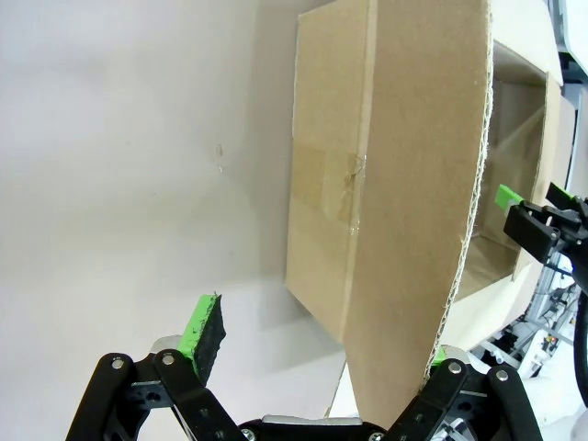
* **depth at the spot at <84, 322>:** 24.7 cm
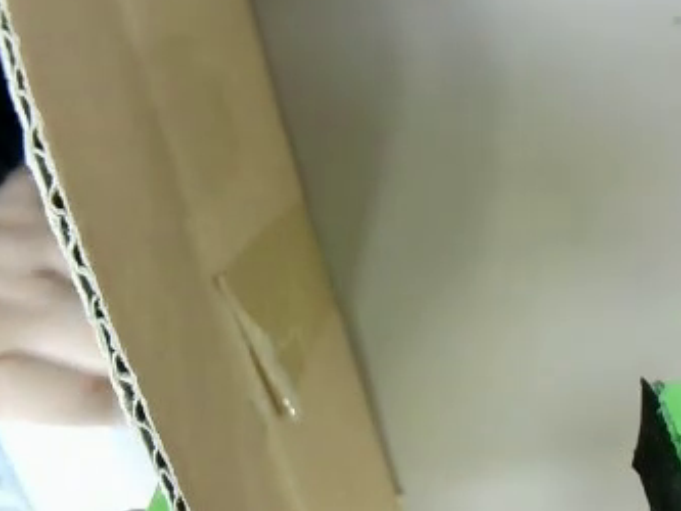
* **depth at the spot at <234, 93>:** 24.6 cm
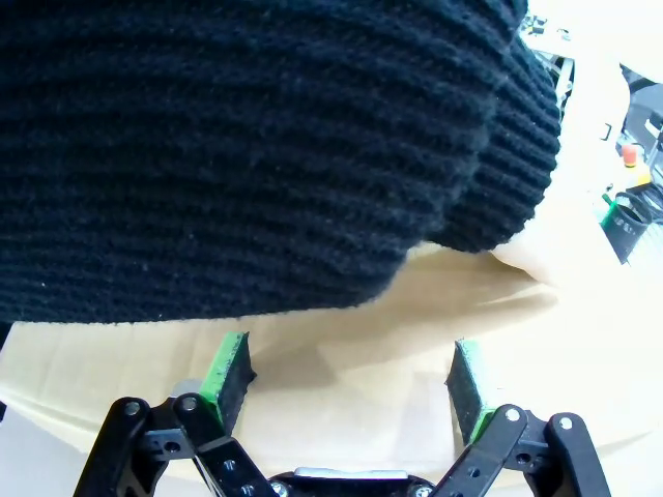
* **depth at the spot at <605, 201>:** 55.9 cm
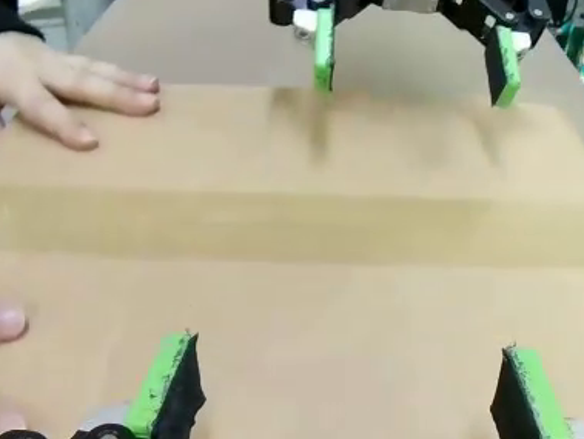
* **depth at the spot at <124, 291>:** 22.2 cm
